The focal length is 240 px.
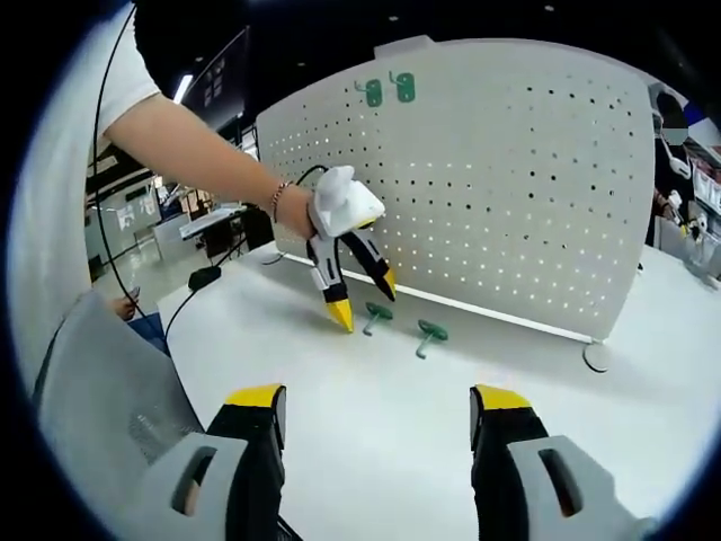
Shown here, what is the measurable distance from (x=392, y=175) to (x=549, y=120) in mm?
225

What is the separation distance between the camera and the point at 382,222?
362 millimetres

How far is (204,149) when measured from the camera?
20.0 cm

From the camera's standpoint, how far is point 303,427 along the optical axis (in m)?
0.193

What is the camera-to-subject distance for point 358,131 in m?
0.309

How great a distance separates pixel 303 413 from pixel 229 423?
167 millimetres

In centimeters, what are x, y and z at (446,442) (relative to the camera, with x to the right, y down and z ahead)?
(6.5, 14.7, 16.9)

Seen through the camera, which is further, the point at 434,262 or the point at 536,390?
the point at 434,262

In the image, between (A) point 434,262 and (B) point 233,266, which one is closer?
(A) point 434,262

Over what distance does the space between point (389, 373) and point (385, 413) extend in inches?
2.03

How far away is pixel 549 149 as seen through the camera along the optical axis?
180 mm

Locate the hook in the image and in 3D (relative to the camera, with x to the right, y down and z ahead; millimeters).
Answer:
[375, 315], at (2, 54, 346)

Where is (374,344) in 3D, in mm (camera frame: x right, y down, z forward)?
(1, 84, 295)

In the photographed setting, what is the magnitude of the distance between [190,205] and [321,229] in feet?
15.841

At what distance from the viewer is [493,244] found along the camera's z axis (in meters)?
0.274

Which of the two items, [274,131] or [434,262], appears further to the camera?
[274,131]

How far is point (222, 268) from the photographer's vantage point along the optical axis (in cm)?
56.7

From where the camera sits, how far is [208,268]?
0.510 metres
